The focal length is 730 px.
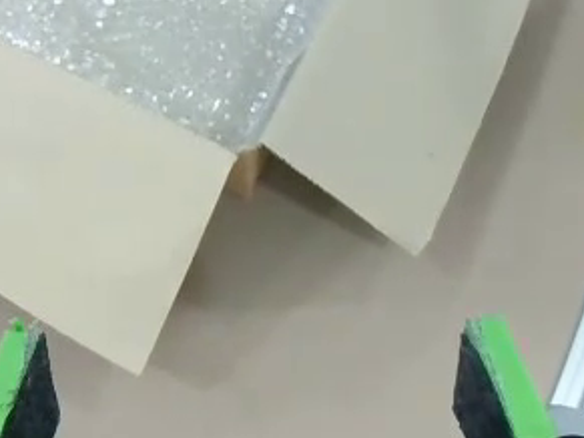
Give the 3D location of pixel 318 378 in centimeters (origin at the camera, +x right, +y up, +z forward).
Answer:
(1.6, -9.1, 41.1)

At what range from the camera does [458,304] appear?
16.56 inches

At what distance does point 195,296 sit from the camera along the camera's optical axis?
415mm

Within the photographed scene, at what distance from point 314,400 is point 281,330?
0.045m

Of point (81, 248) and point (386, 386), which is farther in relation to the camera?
point (386, 386)

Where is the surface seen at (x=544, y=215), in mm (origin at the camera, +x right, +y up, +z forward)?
(156, -1, 431)

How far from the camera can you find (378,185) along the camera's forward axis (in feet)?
1.176

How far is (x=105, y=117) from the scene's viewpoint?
33.0 centimetres

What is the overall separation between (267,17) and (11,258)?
8.24 inches

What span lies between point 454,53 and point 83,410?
0.951ft

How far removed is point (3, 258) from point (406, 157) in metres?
0.217

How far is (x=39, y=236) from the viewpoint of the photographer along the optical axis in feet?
1.165

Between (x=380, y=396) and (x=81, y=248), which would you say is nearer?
(x=81, y=248)

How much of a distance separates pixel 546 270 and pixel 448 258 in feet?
0.208

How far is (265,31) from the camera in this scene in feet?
1.416

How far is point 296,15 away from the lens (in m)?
0.429

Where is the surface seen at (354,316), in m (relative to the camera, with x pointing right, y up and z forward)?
(0.036, -0.056, 0.417)

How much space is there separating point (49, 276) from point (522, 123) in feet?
0.969

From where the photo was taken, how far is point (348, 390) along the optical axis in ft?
1.346

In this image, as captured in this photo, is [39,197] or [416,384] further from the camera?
[416,384]

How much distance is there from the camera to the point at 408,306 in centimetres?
42.0
